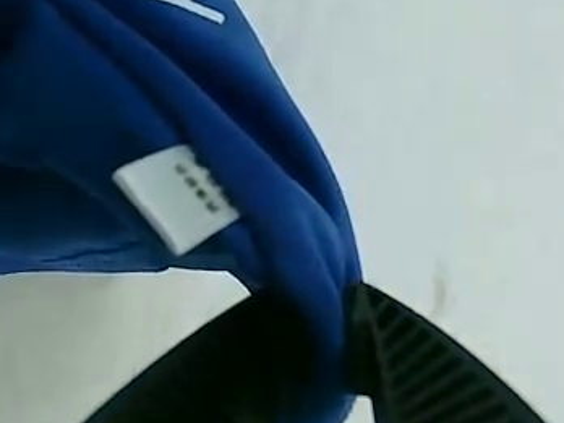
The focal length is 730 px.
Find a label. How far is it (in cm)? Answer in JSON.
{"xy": [175, 195], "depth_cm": 12.1}
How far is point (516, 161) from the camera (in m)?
0.27
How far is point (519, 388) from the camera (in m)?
0.28
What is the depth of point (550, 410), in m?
0.28
